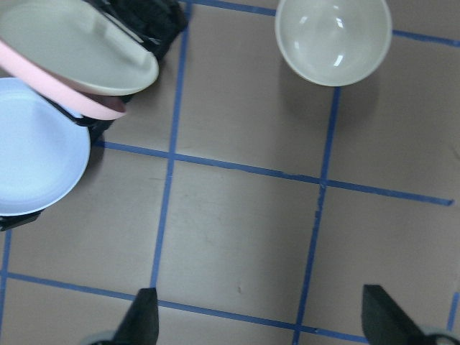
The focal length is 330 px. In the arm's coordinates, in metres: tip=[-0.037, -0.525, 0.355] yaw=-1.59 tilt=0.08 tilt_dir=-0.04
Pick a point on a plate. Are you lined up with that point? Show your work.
Plate: at (65, 36)
Going straight down, the gripper lands at: (241, 202)
Error right in the picture ≈ -0.229 m
Error up in the picture ≈ 0.233 m
Picture right, in the arm's axes = (cos(yaw), sin(yaw)) = (cos(-1.59), sin(-1.59)) = (-0.019, -1.000)
Picture up, in the arm's axes = (-sin(yaw), cos(yaw)) = (1.000, -0.019)
Move = error right × picture right + error up × picture up = -0.229 × (-0.019, -1.000) + 0.233 × (1.000, -0.019) = (0.237, 0.225) m
Goal = tip + move = (-0.037, -0.525) + (0.237, 0.225) = (0.200, -0.300) m
Length of the move = √(0.237² + 0.225²) = 0.327 m
Lined up (within 0.02 m)? 0.327 ≥ 0.02, so no
